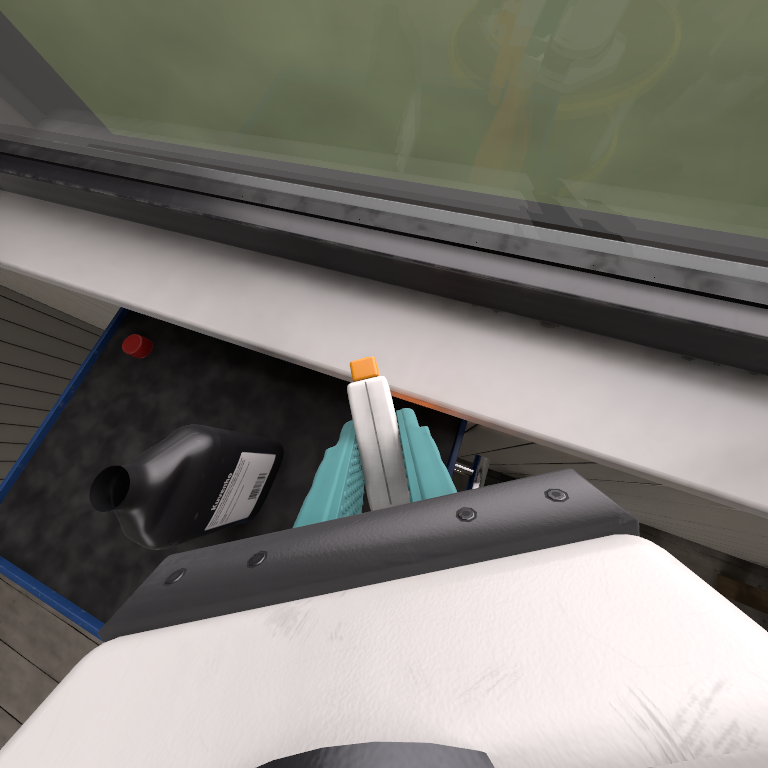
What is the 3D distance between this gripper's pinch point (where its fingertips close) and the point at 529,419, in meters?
0.17

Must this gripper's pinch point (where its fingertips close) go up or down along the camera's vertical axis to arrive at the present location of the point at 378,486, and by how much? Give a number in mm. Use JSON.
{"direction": "down", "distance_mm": 22}

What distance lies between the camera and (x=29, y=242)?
429 millimetres

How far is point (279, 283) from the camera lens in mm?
352

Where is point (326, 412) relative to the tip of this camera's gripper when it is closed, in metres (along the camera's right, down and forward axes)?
(-0.090, 0.014, 0.247)

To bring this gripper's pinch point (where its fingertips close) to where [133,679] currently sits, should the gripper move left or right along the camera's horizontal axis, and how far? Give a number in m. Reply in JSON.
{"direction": "left", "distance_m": 0.039}

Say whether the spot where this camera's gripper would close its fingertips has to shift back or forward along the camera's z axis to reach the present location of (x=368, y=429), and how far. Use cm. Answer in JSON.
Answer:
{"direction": "back", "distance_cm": 3.4}

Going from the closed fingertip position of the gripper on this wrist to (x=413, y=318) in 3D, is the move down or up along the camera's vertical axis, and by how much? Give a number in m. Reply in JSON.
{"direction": "up", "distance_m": 0.108}

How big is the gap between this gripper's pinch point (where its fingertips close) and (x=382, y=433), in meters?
0.04

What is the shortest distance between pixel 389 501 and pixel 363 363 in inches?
3.05

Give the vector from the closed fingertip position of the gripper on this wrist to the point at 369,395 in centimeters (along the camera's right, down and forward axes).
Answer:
(-0.7, -2.5, -2.9)

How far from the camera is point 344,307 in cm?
33.1

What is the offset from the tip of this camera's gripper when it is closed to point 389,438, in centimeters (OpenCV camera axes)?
(0.5, -0.2, -3.6)

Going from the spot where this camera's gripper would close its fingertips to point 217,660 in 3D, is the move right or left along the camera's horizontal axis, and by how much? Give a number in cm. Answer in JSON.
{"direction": "left", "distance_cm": 2.5}

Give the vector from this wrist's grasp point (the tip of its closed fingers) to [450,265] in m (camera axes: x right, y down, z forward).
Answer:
(0.068, -0.151, 0.090)

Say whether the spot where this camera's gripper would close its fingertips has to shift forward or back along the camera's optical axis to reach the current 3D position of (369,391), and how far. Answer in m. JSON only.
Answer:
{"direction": "back", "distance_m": 0.029}

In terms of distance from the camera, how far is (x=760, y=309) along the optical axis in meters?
0.23

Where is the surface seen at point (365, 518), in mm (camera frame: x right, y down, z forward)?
(-5, 34, 69)

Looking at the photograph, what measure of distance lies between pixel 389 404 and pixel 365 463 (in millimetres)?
34

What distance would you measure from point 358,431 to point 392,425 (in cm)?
1.9
